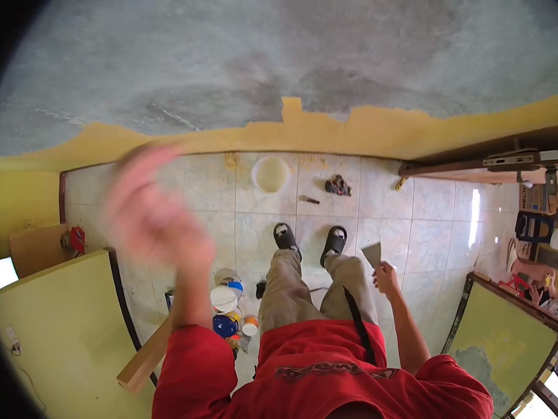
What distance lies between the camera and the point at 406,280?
1295 mm

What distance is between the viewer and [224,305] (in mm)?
1255

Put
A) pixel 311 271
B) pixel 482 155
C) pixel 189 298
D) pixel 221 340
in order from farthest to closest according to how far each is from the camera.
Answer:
pixel 311 271, pixel 482 155, pixel 221 340, pixel 189 298

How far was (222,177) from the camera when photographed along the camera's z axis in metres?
1.395

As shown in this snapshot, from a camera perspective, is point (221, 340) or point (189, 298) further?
point (221, 340)

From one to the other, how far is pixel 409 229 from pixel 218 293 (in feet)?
4.477

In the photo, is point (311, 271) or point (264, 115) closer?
point (264, 115)

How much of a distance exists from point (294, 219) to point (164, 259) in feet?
3.566

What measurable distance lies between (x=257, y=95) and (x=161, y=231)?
4.622ft

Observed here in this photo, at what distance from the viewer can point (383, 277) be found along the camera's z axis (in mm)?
573

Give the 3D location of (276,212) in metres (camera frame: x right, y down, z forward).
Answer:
(-0.017, 0.019, 1.371)

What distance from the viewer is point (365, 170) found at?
4.231 ft

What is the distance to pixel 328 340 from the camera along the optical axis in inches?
17.57

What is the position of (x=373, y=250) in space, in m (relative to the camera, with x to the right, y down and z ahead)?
(0.318, 0.139, 0.668)

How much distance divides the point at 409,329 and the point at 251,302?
124.5 cm

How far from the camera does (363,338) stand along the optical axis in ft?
1.487

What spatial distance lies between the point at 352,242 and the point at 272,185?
63.5 cm

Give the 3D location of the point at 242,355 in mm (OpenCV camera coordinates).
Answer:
(-308, 1103, 1348)

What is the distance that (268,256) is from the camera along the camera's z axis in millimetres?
1401

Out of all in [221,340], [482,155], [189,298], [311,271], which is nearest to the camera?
[189,298]

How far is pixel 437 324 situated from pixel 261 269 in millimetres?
1674

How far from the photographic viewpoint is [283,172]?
3.908 ft
